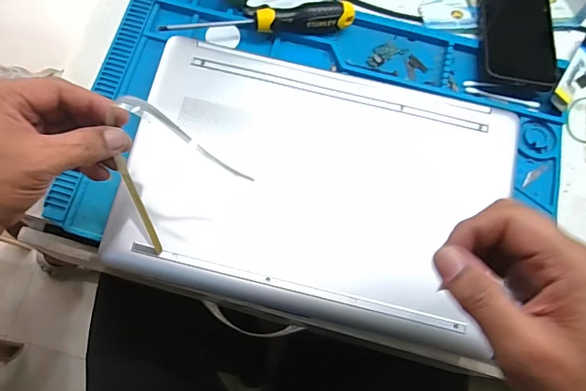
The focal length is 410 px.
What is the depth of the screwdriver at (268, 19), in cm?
43.8
